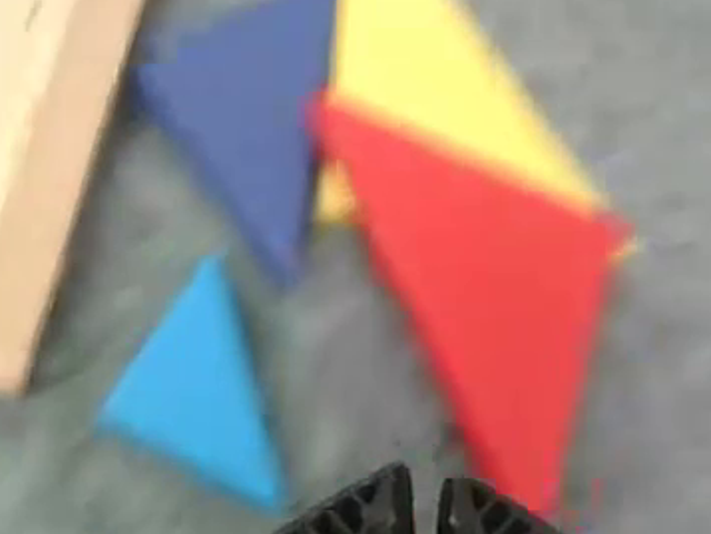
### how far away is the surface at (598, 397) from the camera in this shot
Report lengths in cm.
Its depth is about 18.3cm.

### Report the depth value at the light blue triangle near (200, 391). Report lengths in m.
That's 0.156m.

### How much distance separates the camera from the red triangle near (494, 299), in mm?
Close to 173mm.

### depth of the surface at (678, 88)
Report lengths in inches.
Estimated at 8.4in.

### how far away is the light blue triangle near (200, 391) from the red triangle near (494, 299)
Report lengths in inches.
Roughly 2.3in in a straight line.

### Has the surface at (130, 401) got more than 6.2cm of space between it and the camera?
Yes.

